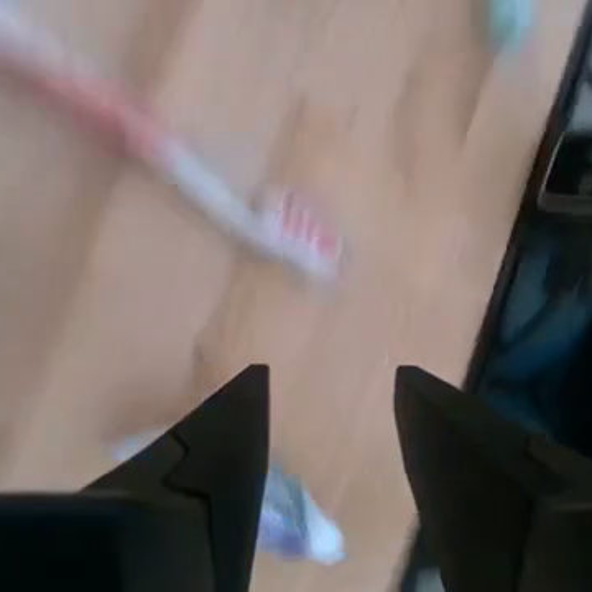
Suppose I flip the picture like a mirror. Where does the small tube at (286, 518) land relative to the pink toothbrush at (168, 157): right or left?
left

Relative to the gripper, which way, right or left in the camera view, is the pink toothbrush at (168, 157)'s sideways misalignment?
left

